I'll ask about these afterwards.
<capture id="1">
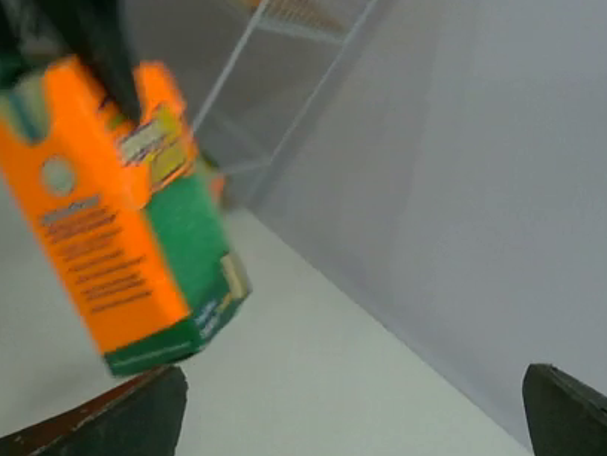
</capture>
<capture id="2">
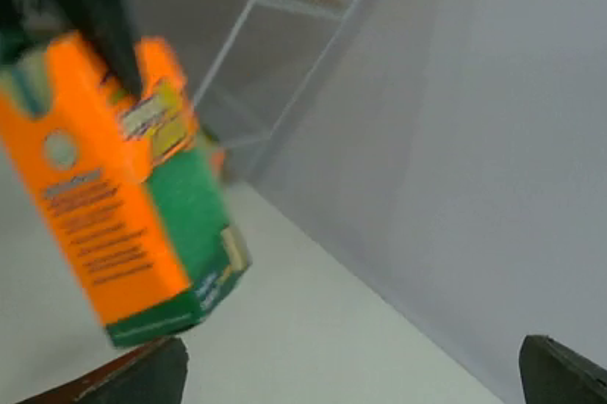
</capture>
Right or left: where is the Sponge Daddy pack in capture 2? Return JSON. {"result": "left"}
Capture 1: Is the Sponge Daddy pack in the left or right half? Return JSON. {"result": "left"}
